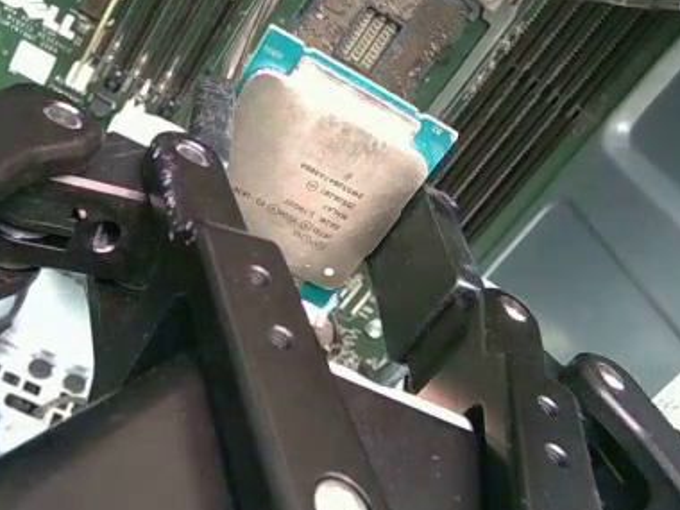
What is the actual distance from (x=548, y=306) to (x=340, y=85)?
147 mm

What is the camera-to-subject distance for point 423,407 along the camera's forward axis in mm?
95

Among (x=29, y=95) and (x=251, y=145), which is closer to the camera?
(x=29, y=95)

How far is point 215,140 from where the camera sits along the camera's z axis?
0.121 metres

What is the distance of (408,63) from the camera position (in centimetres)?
24.7

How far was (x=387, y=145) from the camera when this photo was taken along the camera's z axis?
14.2 centimetres

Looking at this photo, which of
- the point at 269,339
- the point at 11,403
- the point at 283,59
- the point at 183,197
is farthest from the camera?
the point at 11,403

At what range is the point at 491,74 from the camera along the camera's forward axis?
25.4cm

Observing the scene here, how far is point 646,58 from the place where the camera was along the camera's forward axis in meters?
0.259

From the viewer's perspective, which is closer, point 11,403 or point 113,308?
point 113,308

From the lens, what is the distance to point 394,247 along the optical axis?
14.8 centimetres

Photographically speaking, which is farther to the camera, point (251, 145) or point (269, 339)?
point (251, 145)

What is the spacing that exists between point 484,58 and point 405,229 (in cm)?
12.7

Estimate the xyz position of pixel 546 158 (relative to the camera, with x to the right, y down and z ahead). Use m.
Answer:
(0.076, -0.036, 0.270)

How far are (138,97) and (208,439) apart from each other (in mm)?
187

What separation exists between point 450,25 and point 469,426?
17.7 centimetres

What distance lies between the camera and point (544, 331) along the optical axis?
0.249 metres

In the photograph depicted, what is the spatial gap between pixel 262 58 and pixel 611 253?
153 mm

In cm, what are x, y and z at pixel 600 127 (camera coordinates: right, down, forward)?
(9.6, -4.8, 27.0)

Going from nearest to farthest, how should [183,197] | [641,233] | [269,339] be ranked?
[269,339] → [183,197] → [641,233]

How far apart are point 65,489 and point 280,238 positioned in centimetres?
9.6

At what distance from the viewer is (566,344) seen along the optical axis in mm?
237

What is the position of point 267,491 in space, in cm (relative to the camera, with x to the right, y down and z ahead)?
(-0.6, 2.0, 6.2)
